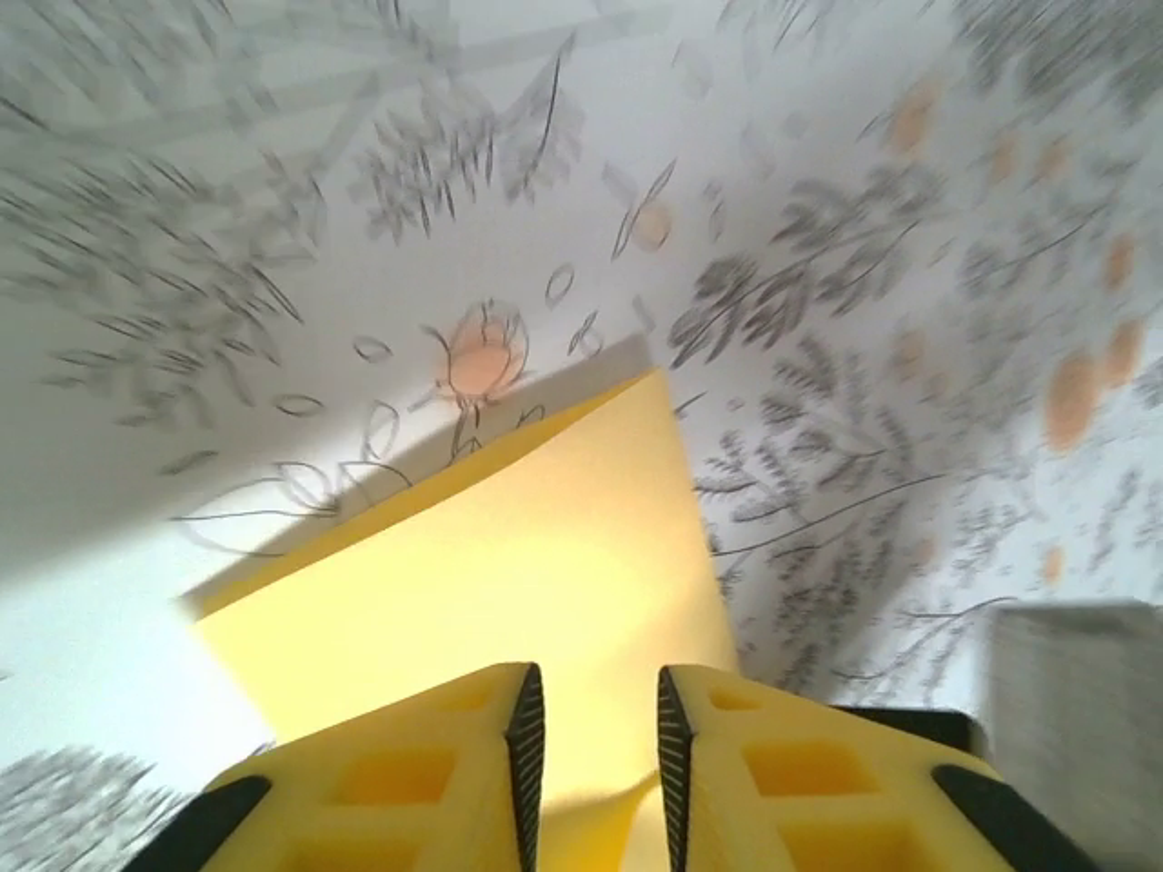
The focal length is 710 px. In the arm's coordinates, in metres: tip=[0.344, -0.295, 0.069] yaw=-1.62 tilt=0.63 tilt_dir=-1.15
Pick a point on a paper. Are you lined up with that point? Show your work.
Paper: at (555, 553)
Spot straight below the gripper: (447, 570)
Gap right in the picture ≈ 0.024 m
Gap up in the picture ≈ -0.002 m
Picture right, in the arm's axes = (cos(yaw), sin(yaw)) = (cos(-1.62), sin(-1.62)) = (-0.049, -0.999)
Picture up, in the arm's axes = (-sin(yaw), cos(yaw)) = (0.999, -0.049)
Move = gap right × picture right + gap up × picture up = 0.024 × (-0.049, -0.999) + (-0.002) × (0.999, -0.049) = (-0.003, -0.024) m
New position = tip + move = (0.344, -0.295) + (-0.003, -0.024) = (0.341, -0.319) m
Length of the move = √((-0.003)² + (-0.024)²) = 0.024 m
Lined up (within 0.02 m)? 0.024 ≥ 0.02, so no
